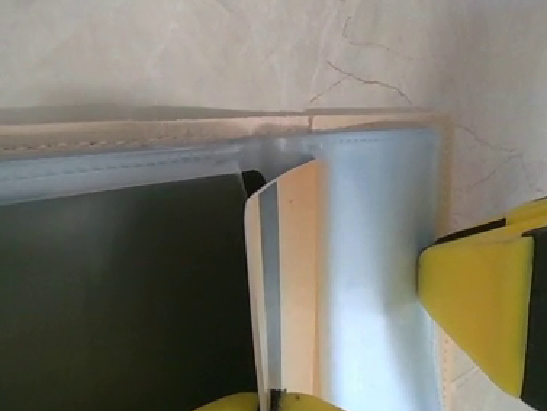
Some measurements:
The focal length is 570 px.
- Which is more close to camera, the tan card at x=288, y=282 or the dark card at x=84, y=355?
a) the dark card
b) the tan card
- a)
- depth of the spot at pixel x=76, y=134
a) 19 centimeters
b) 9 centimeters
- b)
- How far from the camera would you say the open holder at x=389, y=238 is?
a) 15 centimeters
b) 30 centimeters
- a)
